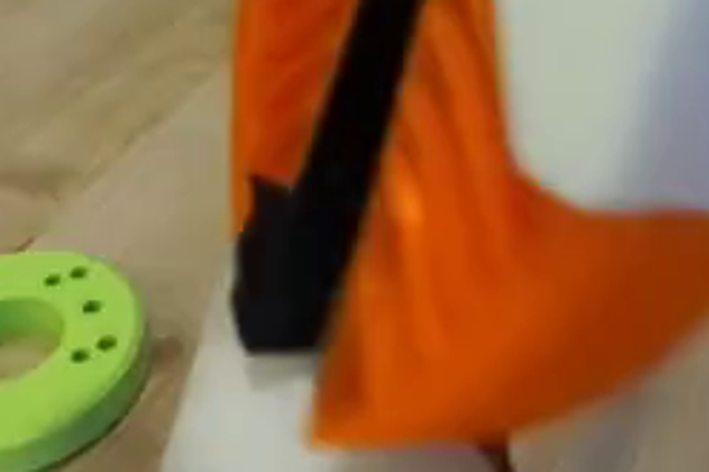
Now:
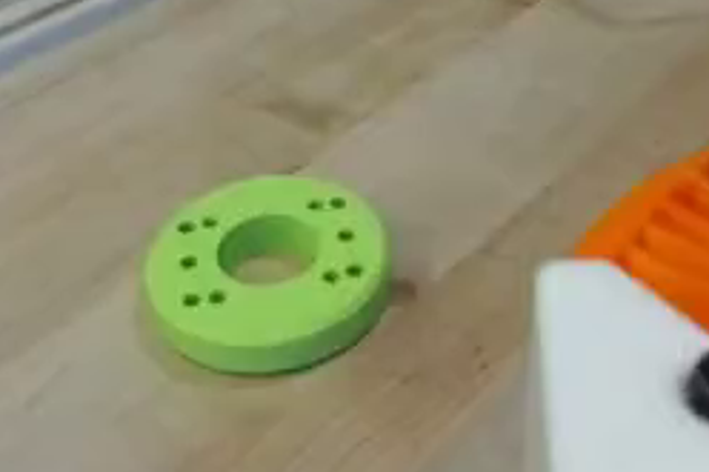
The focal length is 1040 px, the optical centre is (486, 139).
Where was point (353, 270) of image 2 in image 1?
[105, 343]
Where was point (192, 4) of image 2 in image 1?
out of view
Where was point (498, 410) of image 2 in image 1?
hidden
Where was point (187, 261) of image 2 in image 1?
out of view
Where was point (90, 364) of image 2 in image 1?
out of view
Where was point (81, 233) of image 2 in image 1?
out of view
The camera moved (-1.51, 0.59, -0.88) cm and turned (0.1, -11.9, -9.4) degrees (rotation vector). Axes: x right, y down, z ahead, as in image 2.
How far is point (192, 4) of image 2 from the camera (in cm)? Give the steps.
In image 1: out of view, so can't triangulate
Depth ≈ 55.6 cm
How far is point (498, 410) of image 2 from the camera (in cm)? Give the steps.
In image 1: hidden, so can't triangulate
Depth ≈ 35.2 cm
